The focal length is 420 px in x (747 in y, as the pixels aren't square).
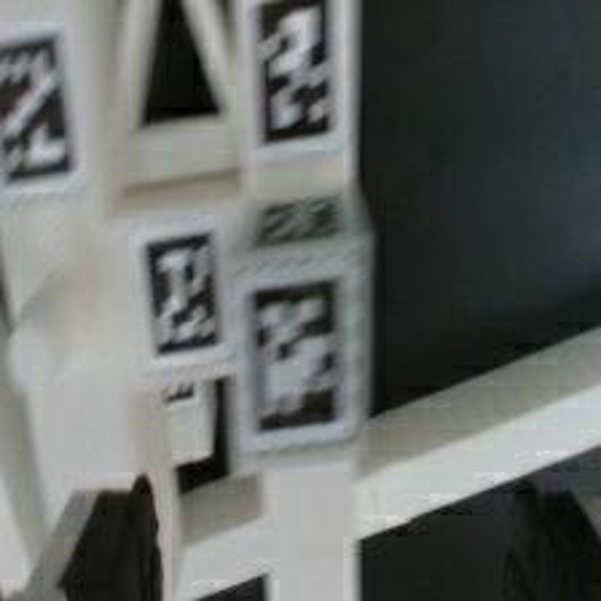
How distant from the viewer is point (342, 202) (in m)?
0.110

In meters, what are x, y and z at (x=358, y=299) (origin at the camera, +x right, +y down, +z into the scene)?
(0.012, 0.000, 0.092)

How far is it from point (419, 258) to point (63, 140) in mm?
170

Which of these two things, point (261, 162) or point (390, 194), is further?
point (390, 194)

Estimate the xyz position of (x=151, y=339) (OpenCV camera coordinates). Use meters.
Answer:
(-0.046, 0.007, 0.127)

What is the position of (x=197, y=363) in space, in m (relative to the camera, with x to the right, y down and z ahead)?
(-0.033, 0.012, 0.128)

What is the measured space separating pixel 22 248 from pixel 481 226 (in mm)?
202

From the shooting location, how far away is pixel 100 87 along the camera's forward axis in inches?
4.58

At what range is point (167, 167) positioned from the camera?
0.410 ft

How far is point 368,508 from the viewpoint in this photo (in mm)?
224

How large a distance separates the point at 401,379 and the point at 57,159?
0.598 feet

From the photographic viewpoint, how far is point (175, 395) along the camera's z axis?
0.207m

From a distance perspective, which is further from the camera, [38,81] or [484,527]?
[484,527]

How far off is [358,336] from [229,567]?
158 mm

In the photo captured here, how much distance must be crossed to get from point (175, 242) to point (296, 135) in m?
0.039

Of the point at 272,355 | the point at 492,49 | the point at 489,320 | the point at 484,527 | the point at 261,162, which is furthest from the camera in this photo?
the point at 484,527

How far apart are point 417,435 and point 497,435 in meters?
0.040

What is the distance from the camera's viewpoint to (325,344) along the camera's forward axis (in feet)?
0.310

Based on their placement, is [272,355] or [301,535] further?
[301,535]

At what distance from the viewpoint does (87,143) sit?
115 millimetres

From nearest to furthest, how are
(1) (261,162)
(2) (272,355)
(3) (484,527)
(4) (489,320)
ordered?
(2) (272,355)
(1) (261,162)
(4) (489,320)
(3) (484,527)

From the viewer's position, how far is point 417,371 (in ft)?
0.791

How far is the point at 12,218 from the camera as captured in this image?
0.118 metres
